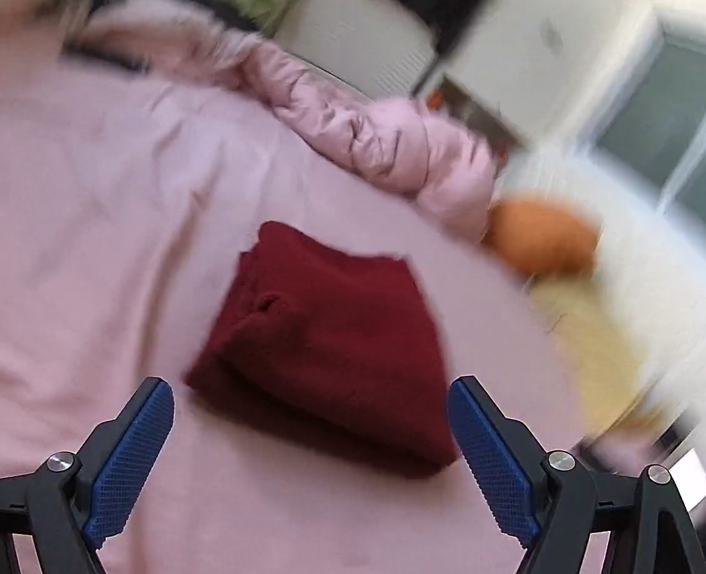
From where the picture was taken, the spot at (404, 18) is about 53.7 in away.
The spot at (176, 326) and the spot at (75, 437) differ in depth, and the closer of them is the spot at (75, 437).
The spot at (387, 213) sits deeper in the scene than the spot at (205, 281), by 18.9 in.
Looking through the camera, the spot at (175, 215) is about 15.5 in away.
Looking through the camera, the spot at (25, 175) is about 11.1 in away.
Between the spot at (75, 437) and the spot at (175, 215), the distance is 11.1 in.
